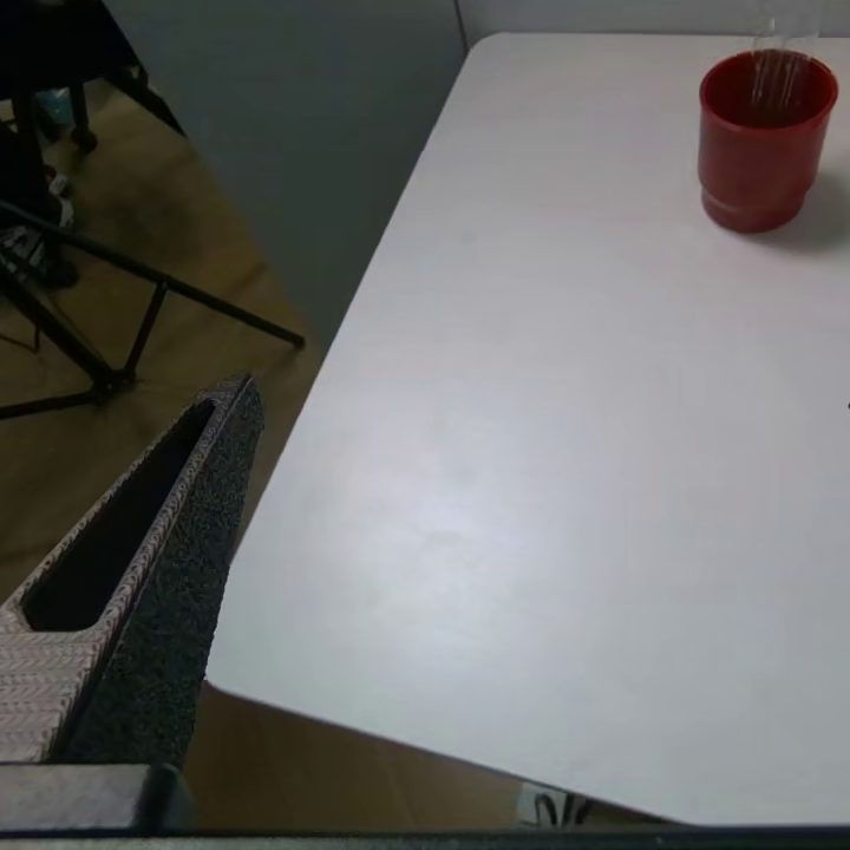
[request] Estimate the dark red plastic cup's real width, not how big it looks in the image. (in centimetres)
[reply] About 7.7 centimeters
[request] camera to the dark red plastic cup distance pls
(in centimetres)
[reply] About 45.0 centimeters
